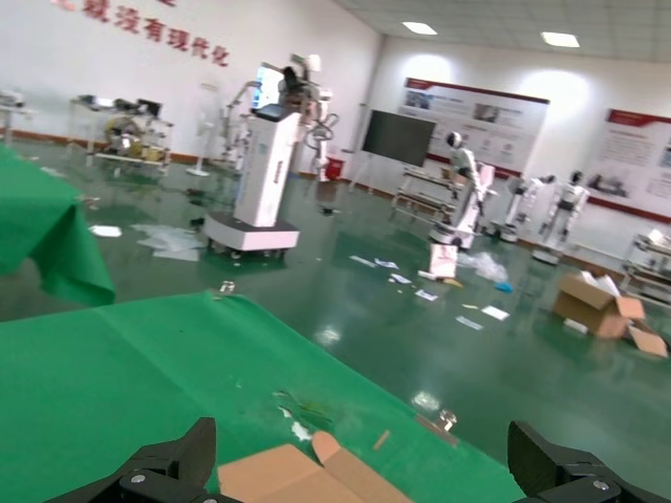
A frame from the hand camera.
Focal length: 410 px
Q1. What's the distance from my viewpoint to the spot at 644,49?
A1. ~549.8 centimeters

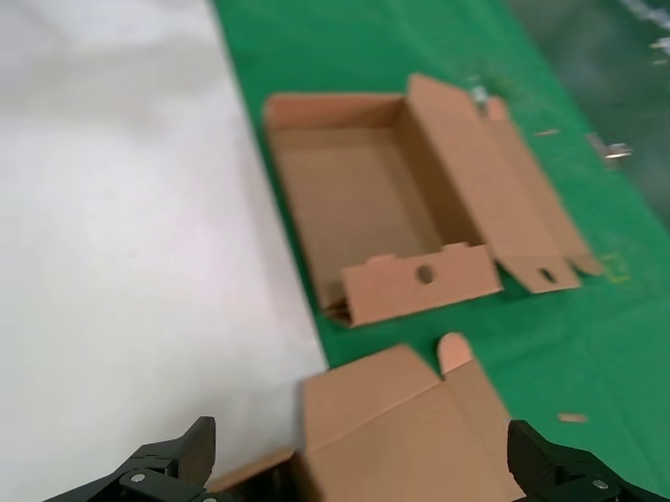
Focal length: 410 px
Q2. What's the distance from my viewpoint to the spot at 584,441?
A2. ~41.6 centimeters

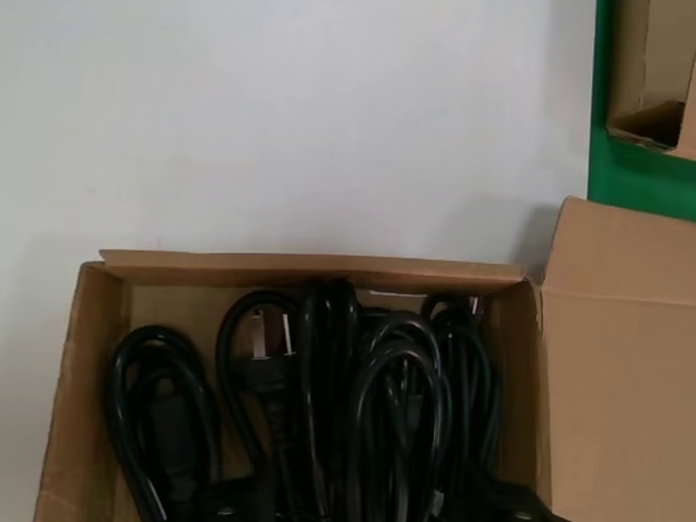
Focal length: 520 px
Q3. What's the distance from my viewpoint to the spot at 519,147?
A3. ~29.3 centimeters

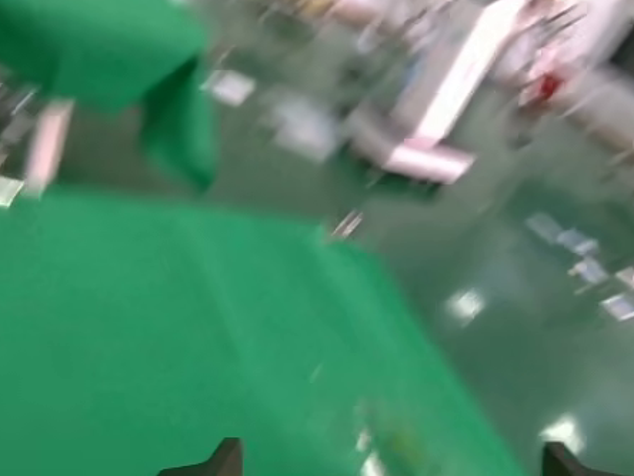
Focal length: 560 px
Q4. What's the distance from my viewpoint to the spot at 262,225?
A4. ~82.8 centimeters

